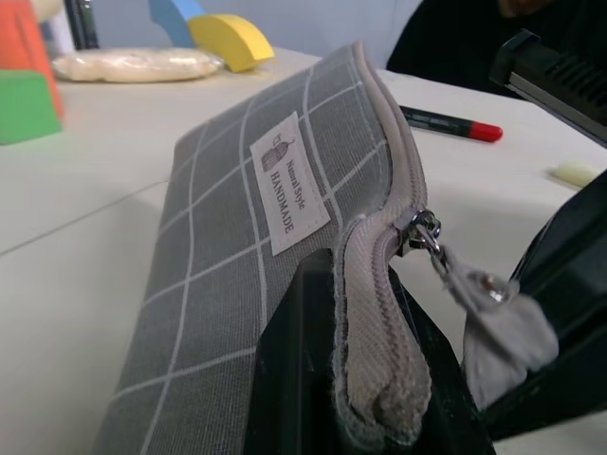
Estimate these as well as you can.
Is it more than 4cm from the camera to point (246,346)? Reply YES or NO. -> YES.
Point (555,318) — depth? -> 7.2cm.
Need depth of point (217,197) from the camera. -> 16.2cm.
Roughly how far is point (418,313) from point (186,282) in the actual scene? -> 10.1cm.
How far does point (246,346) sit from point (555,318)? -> 7.2cm.
